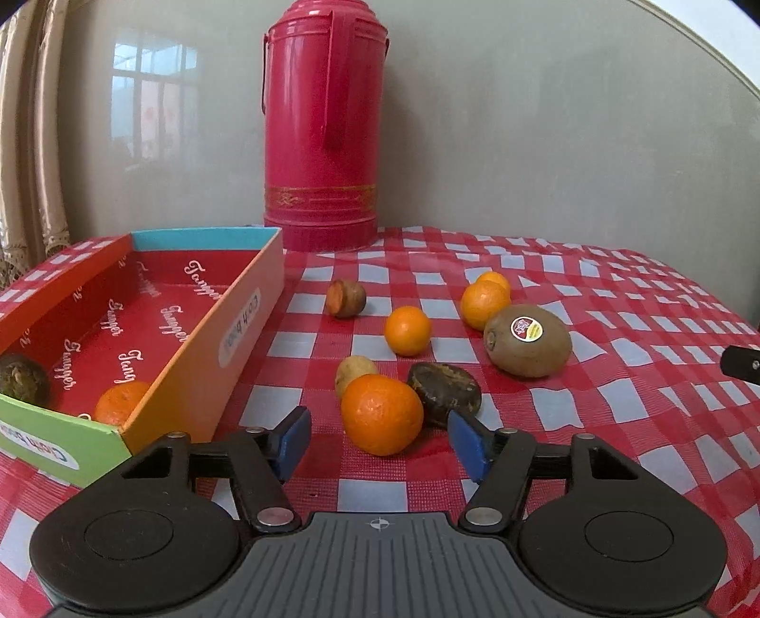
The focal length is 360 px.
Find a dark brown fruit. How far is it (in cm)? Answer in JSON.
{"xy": [446, 391], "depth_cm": 16.9}
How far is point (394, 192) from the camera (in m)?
0.51
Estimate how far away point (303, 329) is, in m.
0.26
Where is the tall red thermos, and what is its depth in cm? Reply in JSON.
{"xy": [326, 124], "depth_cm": 30.6}
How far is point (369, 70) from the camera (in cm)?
31.5
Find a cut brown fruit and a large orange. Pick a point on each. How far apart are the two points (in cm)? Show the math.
Cut brown fruit: pixel (346, 297), depth ≈ 25.6 cm
Large orange: pixel (381, 413), depth ≈ 14.3 cm
Offset in the image plane ≈ 6.2 cm
Depth offset = 25.6 − 14.3 = 11.3 cm
Distance = √(offset in the image plane² + depth offset²) = √(6.2² + 11.3²) = 12.9 cm
